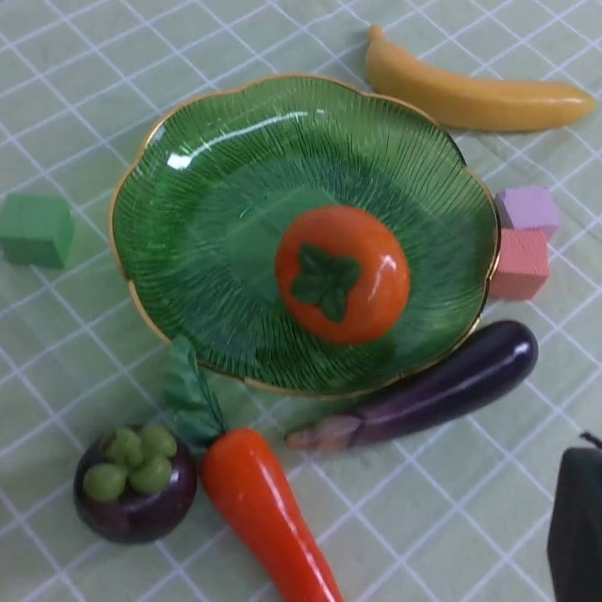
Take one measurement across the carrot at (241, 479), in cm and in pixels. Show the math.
Actual span: about 4.0 cm
Edge pixels: (209, 498), (277, 459)
Apparent span = sqrt((277 - 209)^2 + (498 - 459)^2) = 78 px
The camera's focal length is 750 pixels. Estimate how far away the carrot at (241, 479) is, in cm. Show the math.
Distance from the camera = focal length * actual span / apparent span = 750 * 4.0 / 78 = 38.5 cm
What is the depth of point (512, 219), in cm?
48.2
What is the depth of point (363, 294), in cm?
43.1
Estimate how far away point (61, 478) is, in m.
0.43
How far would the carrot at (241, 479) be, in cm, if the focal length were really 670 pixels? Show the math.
Distance from the camera = focal length * actual span / apparent span = 670 * 4.0 / 78 = 34.4 cm
